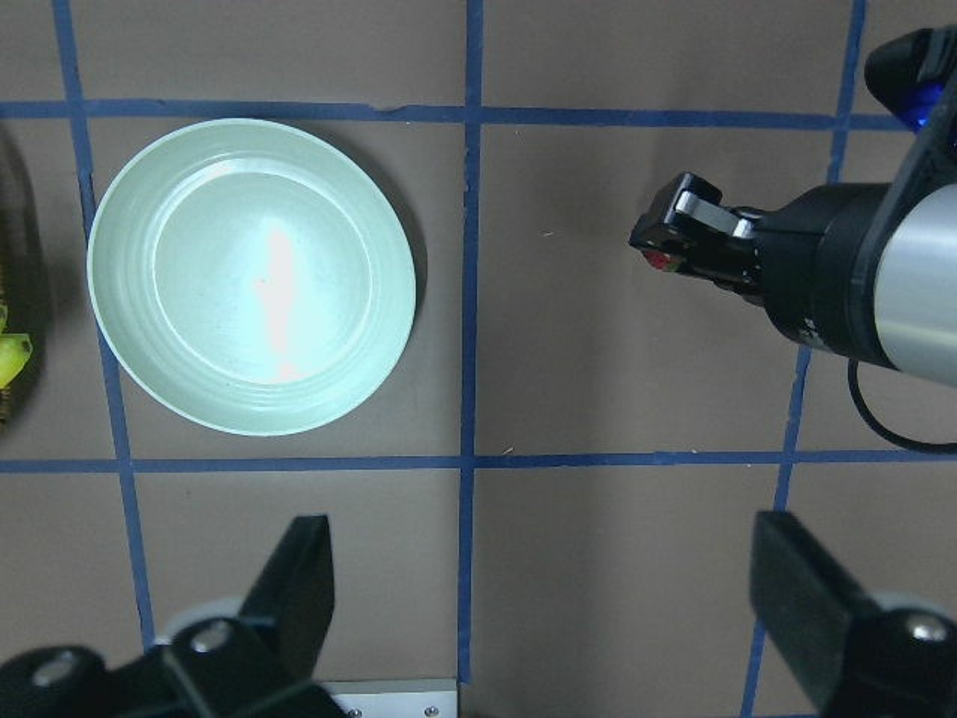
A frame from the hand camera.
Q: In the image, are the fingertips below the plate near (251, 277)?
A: yes
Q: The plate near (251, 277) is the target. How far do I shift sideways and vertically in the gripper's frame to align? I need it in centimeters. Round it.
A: left by 17 cm; up by 3 cm
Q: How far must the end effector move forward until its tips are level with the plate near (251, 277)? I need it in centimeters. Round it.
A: approximately 30 cm
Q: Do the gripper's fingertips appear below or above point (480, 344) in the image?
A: below
